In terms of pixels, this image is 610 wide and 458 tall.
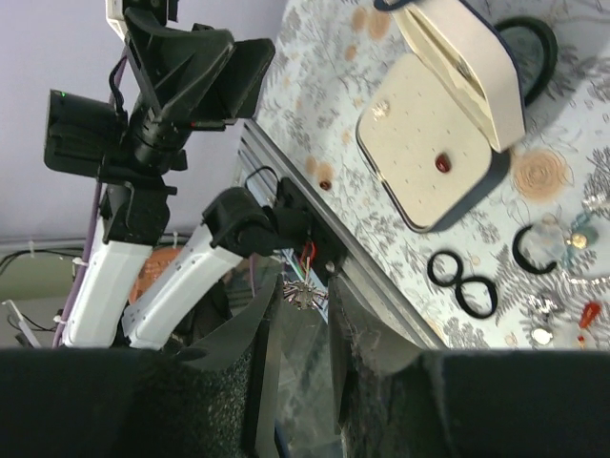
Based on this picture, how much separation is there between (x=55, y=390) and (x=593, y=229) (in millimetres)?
321

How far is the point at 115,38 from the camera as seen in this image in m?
0.571

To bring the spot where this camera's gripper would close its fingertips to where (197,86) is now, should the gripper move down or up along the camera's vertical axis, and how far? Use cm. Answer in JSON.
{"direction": "up", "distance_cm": 12.5}

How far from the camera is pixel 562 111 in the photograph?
0.275 meters

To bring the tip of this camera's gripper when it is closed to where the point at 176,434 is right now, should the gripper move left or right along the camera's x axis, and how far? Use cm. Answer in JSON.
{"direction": "left", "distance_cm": 1.9}

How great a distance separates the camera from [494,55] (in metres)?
0.200

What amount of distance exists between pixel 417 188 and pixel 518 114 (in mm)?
124

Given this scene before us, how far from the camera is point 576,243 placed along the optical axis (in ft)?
0.875

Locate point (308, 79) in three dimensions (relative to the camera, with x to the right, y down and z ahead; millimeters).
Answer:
(0, -231, 559)

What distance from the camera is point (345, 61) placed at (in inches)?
19.03

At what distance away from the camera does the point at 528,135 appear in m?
0.297

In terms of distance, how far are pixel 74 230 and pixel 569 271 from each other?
808 mm

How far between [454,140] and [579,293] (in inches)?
5.93

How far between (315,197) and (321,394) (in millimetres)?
296

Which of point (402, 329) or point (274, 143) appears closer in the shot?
point (402, 329)

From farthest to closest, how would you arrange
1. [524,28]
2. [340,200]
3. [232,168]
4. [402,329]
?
[232,168]
[340,200]
[524,28]
[402,329]

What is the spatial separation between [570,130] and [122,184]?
1.291 ft

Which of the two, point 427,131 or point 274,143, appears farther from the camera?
point 274,143

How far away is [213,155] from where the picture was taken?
0.772m

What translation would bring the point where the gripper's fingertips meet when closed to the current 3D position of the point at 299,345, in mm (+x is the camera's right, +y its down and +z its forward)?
(-13, 165, 460)

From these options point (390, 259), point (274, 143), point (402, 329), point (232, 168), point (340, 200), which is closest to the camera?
point (402, 329)

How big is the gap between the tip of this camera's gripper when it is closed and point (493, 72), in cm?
15.8

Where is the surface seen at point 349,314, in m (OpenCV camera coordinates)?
(0.011, 0.022, 0.104)

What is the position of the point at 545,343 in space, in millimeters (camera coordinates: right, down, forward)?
(187, 87, 291)

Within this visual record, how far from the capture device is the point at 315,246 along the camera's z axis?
54.4 centimetres

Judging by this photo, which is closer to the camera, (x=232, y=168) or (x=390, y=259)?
(x=390, y=259)

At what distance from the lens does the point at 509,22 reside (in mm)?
295
